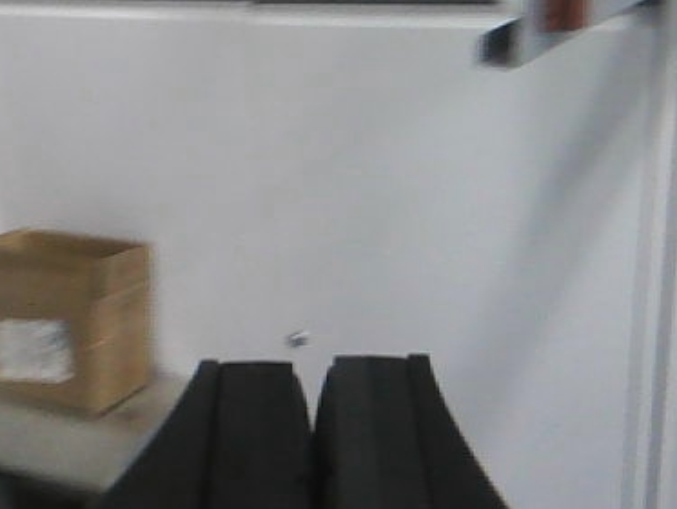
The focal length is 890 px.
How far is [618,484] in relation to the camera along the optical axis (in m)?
0.967

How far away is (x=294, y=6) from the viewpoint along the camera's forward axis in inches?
36.49

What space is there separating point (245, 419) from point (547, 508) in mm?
986

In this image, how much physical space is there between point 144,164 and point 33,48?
0.700 ft

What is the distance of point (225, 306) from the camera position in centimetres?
114.4

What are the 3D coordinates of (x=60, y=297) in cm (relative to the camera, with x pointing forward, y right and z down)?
(110.3, -34.2, 5.2)

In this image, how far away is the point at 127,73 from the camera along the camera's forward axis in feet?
3.515

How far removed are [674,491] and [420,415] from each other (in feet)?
3.027

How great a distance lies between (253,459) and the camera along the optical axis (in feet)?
0.318

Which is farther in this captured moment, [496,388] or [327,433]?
[496,388]

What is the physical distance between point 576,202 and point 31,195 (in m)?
0.763

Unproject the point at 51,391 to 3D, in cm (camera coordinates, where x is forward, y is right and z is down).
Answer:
(113.8, -36.1, 17.2)

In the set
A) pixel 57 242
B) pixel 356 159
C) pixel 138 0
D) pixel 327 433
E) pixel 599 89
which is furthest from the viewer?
pixel 57 242

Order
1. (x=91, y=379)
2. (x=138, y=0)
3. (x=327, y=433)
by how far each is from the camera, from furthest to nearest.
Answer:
(x=91, y=379)
(x=138, y=0)
(x=327, y=433)

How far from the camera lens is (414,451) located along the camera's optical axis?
97 millimetres

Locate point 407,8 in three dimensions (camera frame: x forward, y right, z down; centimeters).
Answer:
(86.8, 6.8, -24.2)

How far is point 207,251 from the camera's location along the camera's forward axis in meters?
1.120

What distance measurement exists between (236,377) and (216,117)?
3.093ft

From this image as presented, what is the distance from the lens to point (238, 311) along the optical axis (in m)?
1.136

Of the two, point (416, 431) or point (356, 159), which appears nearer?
point (416, 431)

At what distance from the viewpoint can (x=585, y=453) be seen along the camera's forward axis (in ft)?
3.185

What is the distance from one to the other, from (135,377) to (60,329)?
124 mm

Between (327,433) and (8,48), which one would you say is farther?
(8,48)
